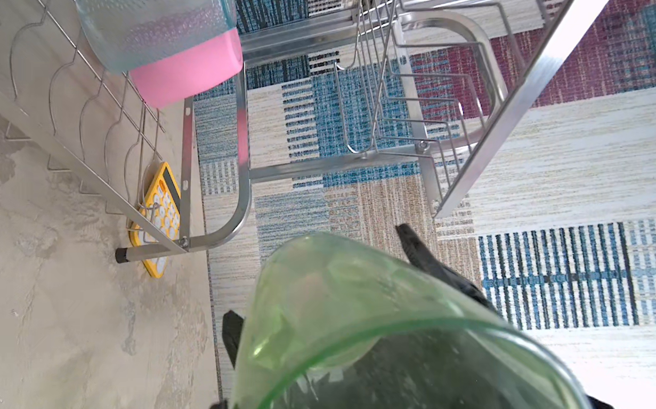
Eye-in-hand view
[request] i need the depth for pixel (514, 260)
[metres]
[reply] about 0.733 metres
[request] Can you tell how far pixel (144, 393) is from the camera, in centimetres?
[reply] about 37.0 centimetres
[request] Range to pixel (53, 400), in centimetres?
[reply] about 23.0 centimetres
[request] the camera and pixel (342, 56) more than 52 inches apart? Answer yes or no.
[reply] no
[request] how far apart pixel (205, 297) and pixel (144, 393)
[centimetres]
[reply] about 26.1 centimetres
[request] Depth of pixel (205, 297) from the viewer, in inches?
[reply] about 24.7 inches
